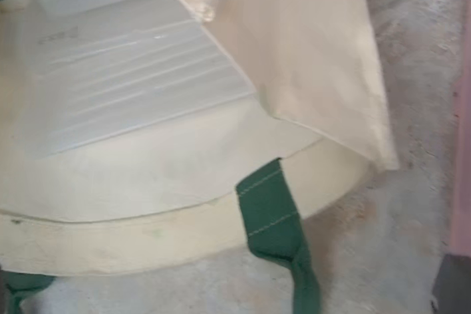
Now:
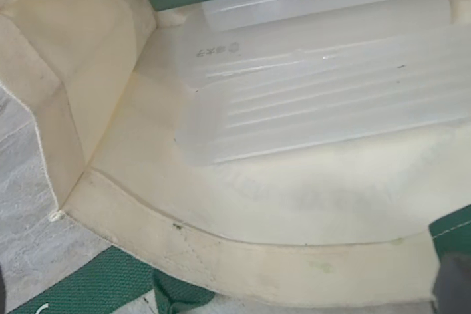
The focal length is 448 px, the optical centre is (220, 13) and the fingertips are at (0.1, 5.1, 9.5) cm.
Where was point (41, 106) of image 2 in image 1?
out of view
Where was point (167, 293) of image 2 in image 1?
[9, 285]
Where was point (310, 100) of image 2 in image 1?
[141, 82]
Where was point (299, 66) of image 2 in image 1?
[134, 48]
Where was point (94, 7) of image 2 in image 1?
out of view
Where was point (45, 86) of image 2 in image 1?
out of view
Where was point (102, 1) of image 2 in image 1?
out of view
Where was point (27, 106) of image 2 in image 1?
out of view
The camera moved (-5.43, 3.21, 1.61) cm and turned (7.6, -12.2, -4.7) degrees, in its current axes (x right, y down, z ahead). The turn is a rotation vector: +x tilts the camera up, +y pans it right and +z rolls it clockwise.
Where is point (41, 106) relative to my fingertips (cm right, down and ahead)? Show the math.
Same point in image 1: out of view, so can't triangulate
Depth by eye ≈ 22.6 cm
Right of the camera ≈ -9.0 cm
Down from the camera ≈ 4.4 cm
From the fingertips = (right, down, depth) − fingertips = (-9.0, 4.4, 22.6) − (0.1, 5.1, 9.5) = (-9.1, -0.7, 13.1) cm
Between the fingers? no
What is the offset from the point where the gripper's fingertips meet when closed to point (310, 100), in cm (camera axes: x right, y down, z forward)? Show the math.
Same point in image 1: (141, 82)
Lens distortion: small
Without the rotation = (141, 82) rotated by (-7.6, 12.2, 4.7) degrees = (228, 140)
Disparity in x = 228 − 310 = -82 px
Pixels from centre = 228 − 220 = 8 px
Depth = (focal length × move right − pixels from centre × move ahead) ÷ disparity = (448 × (-5.43) − 8 × 1.61) ÷ (-82) = (-2432.64 − 12.88) ÷ (-82) = -2445.52 ÷ (-82) = 29.8 cm
Right of the camera ≈ 6.0 cm
Down from the camera ≈ 5.4 cm
From the fingertips = (right, down, depth) − fingertips = (6.0, 5.4, 29.8) − (0.1, 5.1, 9.5) = (5.9, 0.3, 20.3) cm
Between the fingers? no
